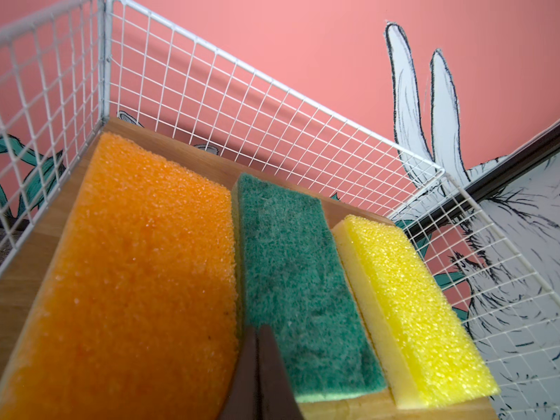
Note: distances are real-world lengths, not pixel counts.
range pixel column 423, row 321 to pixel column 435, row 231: 60.8 cm
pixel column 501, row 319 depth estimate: 54.2 cm
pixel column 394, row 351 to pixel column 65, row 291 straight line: 16.3 cm
